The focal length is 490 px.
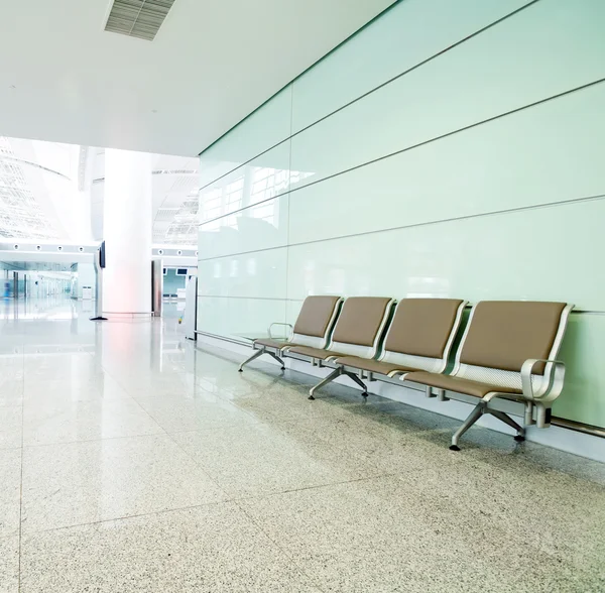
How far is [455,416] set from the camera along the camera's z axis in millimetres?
3773

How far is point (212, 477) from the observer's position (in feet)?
7.88

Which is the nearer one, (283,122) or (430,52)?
(430,52)

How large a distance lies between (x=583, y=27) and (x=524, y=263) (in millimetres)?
1472

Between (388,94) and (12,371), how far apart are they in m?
4.91

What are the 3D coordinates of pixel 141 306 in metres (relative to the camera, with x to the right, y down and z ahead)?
(-5.03, 0.30, 15.28)

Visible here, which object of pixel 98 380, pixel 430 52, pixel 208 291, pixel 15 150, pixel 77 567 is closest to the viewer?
pixel 77 567

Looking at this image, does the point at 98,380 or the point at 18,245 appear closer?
the point at 98,380

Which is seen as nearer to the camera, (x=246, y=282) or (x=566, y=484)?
(x=566, y=484)

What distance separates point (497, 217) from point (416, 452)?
176 centimetres

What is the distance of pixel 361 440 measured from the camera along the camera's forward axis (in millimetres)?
3104

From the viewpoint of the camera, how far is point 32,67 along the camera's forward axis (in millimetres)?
6113

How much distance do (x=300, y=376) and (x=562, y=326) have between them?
326 cm

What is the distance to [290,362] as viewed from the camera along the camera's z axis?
6.17 meters

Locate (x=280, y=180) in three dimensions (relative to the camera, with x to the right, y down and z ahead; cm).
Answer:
(-29, -156, 657)

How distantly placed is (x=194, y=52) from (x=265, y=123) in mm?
1632

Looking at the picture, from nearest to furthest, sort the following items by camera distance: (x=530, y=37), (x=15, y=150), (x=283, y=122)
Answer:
(x=530, y=37) → (x=283, y=122) → (x=15, y=150)

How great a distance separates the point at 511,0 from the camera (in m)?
3.45

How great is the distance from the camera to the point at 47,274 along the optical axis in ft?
182

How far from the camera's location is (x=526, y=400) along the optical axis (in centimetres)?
271

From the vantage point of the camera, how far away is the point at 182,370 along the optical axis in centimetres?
580

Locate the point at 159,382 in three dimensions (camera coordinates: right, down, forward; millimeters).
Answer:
(-1444, 873, 4949)

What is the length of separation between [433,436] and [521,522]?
1.29 meters
